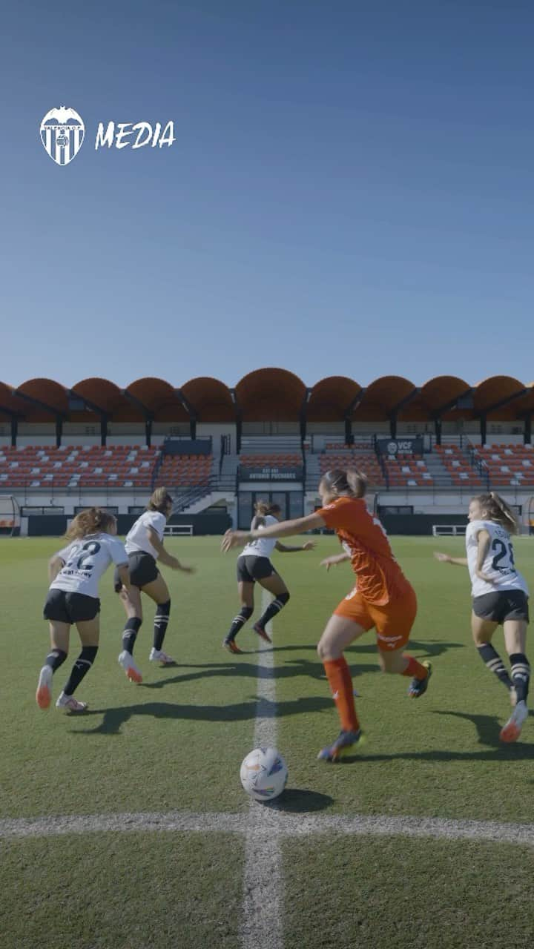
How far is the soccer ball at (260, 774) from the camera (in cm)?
319.5
